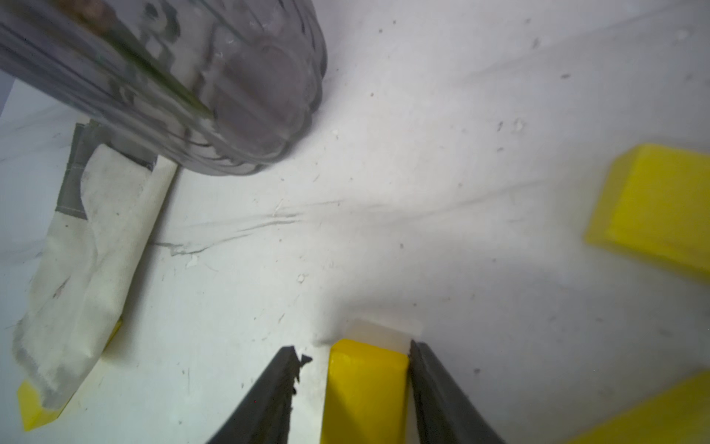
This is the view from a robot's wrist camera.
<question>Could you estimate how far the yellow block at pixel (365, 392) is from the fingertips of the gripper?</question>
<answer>I estimate 12 mm.</answer>
